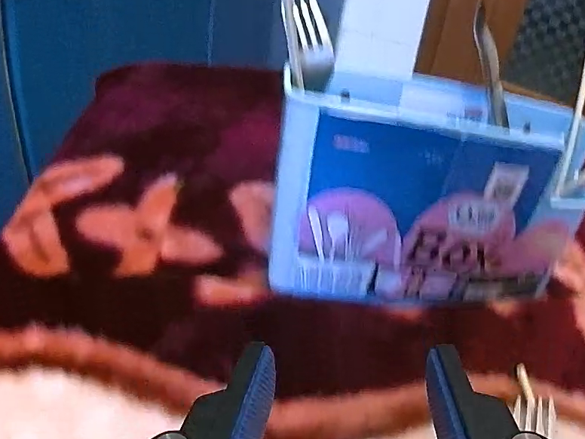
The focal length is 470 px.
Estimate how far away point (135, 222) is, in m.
0.291
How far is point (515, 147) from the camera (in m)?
0.210
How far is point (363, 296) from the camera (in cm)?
27.0
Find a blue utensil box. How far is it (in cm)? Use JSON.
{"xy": [404, 200], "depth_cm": 22.5}
